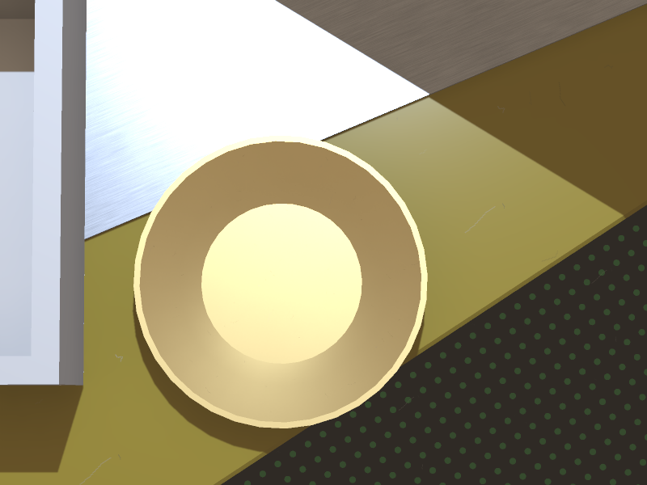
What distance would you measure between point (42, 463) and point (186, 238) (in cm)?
13.5

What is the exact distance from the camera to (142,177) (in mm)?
850

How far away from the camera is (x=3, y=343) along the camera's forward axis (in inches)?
33.05

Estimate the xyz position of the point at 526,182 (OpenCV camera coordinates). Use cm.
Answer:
(10.4, -3.1, 85.1)

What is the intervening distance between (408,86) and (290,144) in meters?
0.071

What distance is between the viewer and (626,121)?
0.854 metres

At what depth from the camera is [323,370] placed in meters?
0.834

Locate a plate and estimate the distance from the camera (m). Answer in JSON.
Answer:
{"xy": [280, 281], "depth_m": 0.843}

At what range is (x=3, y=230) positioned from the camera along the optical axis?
84.5cm

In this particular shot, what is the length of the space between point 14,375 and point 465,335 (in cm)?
86.2

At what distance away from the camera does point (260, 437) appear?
840mm

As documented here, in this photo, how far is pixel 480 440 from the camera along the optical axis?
5.160 ft

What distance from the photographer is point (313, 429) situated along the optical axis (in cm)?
157.4

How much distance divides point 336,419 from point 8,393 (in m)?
0.758

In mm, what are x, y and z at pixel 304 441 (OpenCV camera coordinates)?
(-18, 188, 1574)
